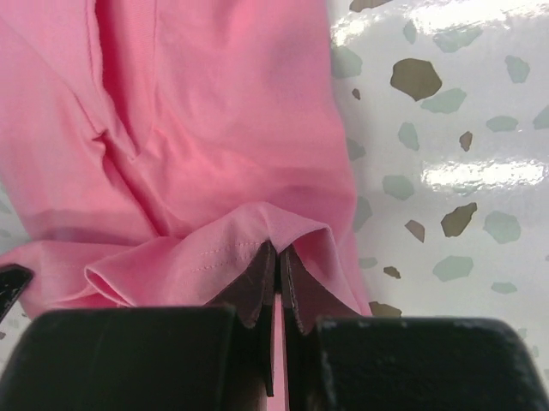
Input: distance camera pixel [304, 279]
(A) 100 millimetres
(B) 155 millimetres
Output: (A)
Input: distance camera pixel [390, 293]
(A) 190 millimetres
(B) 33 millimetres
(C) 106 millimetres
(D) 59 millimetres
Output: (A)
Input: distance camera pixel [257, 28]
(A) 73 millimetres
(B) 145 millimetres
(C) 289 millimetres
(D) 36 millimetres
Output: (B)
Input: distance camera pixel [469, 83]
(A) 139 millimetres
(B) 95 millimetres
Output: (A)
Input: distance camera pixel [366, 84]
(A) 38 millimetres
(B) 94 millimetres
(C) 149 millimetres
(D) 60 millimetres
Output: (C)
